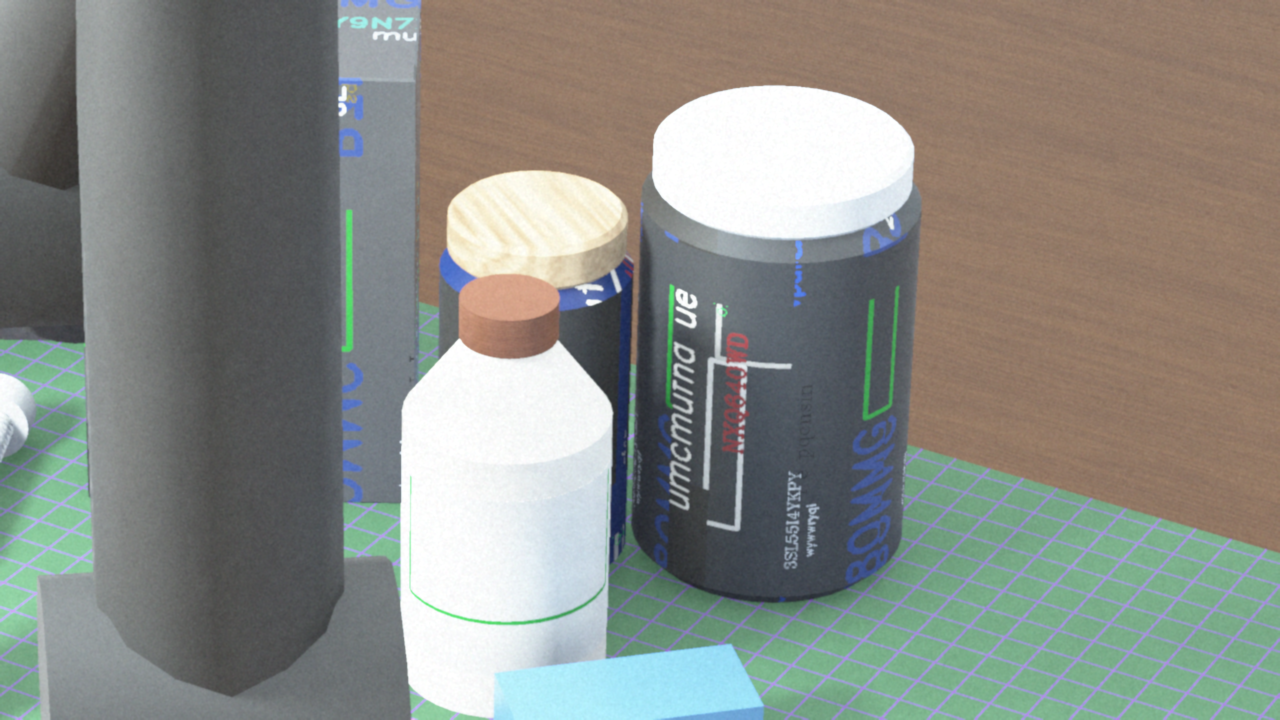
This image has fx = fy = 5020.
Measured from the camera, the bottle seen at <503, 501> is 1.50 metres away.
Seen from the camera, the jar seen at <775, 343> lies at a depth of 1.55 metres.
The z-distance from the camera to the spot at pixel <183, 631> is 1.13 metres.
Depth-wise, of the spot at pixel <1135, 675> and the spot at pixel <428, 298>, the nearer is the spot at pixel <1135, 675>.
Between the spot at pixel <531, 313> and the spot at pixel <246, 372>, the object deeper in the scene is the spot at pixel <531, 313>.
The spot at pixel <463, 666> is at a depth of 1.53 metres.
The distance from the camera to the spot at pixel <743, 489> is 1.57 metres.
